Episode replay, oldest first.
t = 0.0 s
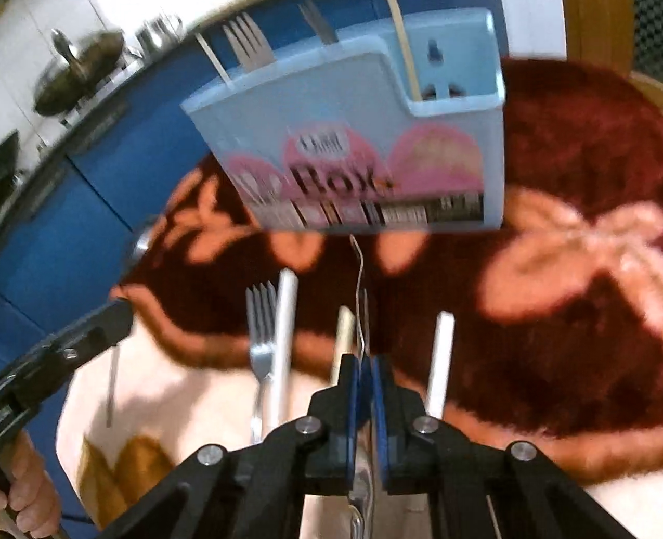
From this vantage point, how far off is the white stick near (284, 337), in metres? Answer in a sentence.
It's about 0.166 m away.
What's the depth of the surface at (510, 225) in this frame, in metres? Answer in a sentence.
The depth is 0.182 m.
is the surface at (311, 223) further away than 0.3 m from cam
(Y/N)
N
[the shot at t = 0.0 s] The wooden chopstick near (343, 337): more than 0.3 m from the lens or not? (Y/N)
N
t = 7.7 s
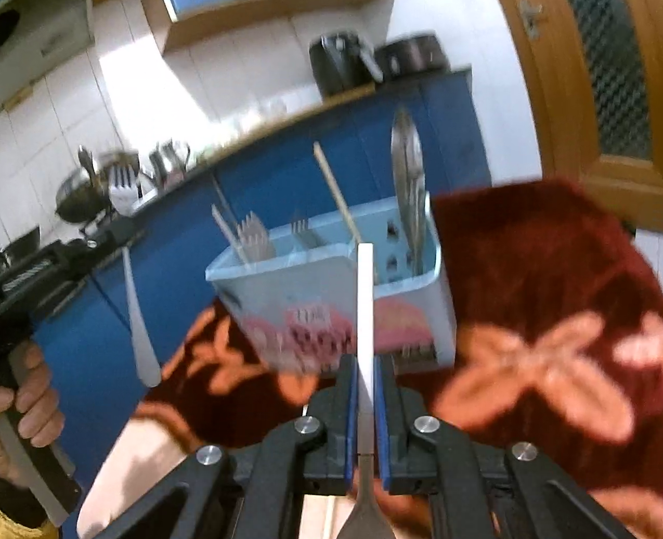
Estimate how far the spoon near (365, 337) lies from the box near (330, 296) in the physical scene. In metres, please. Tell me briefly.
About 0.093 m, straight-line.
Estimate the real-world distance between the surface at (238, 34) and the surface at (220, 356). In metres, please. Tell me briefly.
Estimated: 1.362 m.
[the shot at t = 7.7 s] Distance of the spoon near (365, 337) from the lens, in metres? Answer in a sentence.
It's roughly 0.127 m from the lens.
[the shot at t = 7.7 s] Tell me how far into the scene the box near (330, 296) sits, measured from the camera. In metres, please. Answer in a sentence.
It's 0.219 m away.
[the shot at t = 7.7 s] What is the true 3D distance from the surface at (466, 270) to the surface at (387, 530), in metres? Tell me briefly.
About 0.262 m.
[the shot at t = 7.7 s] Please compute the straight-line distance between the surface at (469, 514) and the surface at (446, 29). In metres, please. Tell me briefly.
Around 1.670 m.
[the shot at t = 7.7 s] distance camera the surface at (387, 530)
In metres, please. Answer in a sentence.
It's roughly 0.091 m from the lens.
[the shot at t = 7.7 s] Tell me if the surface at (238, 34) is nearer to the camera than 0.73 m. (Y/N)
N
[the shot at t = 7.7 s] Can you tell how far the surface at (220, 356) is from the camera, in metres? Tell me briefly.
0.379 m, roughly.
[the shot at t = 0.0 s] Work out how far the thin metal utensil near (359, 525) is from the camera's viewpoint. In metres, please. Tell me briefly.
Somewhere near 0.098 m.
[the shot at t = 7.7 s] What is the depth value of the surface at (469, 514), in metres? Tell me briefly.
Looks like 0.043 m.
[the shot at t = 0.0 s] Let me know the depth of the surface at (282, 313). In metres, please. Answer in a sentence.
That's 0.174 m.
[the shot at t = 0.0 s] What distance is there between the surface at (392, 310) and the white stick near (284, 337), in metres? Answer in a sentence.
It's about 0.059 m.
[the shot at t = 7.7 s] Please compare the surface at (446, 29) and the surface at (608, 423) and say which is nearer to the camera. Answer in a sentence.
The surface at (608, 423) is closer to the camera.
